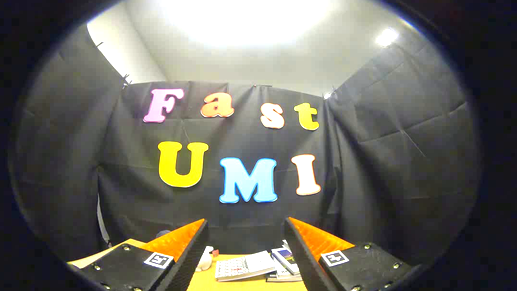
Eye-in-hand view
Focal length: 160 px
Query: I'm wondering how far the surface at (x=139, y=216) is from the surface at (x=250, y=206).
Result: 72.9 centimeters
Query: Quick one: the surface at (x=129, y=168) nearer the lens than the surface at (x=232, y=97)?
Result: yes
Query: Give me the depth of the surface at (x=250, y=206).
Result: 86.6 centimeters
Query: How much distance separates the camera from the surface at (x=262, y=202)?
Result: 88.5 centimeters
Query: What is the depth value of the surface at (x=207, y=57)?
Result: 200.0 centimeters
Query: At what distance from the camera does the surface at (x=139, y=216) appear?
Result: 67.3 centimeters
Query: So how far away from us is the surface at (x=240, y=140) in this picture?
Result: 101.4 centimeters
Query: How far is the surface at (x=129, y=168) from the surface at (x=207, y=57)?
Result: 214.1 centimeters
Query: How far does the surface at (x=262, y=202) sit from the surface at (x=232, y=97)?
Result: 86.3 centimeters
